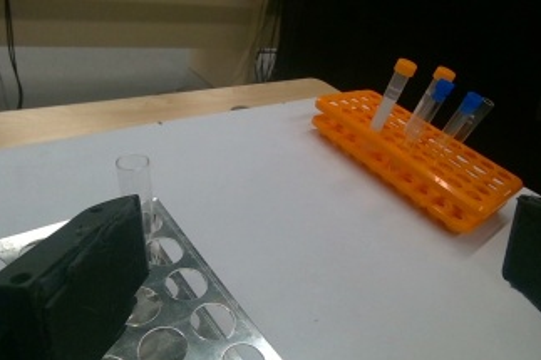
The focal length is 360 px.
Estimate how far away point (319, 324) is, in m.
0.259
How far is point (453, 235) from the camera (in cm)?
38.6
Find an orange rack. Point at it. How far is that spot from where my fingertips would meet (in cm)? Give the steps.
Where the fingertips would meet: pixel (319, 221), depth ≈ 11.2 cm
Orange rack: pixel (453, 181), depth ≈ 38.0 cm
Forward = object depth - fingertip depth = 38.0 - 11.2 = 26.8 cm
Right of the fingertips ≈ 16.6 cm
Down from the fingertips ≈ -2.6 cm
Distance = √(forward² + right² + down²) = √(26.8² + 16.6² + (-2.6)²) = 31.6 cm
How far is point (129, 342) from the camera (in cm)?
14.2
